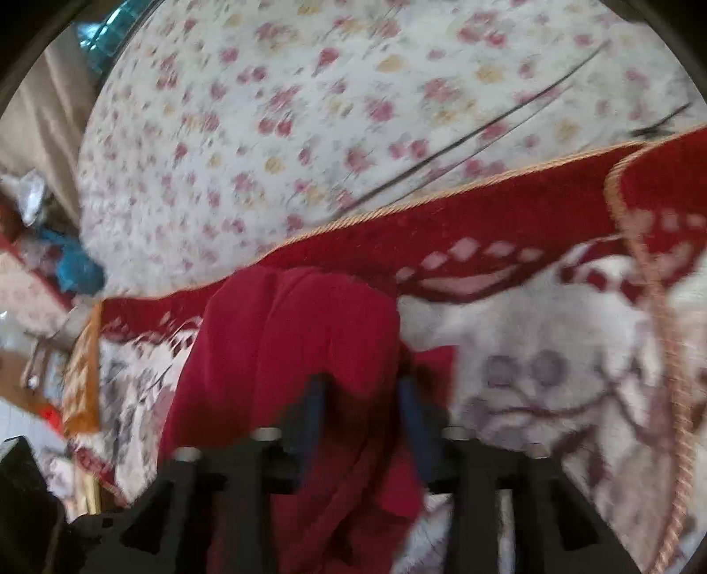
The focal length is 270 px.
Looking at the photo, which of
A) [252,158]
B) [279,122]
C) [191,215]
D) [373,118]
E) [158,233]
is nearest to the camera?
[373,118]

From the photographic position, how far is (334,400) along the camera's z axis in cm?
11.7

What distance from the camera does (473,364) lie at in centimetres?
15.9

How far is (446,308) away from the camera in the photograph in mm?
191

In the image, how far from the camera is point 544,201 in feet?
0.62

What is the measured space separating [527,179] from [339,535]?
1.038 ft

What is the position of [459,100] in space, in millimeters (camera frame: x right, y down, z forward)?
(98, -201, 185)

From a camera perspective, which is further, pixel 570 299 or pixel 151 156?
pixel 151 156

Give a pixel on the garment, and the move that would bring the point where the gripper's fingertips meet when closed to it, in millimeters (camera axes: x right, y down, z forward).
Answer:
[287,345], offset (-38, -19, 14)

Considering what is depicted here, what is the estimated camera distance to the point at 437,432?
0.251ft

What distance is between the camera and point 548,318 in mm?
149

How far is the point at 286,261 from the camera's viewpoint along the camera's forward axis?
33.2 centimetres

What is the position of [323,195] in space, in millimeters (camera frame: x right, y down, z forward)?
(-37, -134, 289)

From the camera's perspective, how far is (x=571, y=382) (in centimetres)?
12.1

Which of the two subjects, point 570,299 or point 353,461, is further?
point 570,299

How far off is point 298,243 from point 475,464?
0.32 metres

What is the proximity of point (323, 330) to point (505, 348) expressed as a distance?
4.46 inches

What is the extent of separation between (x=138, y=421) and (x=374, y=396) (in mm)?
456
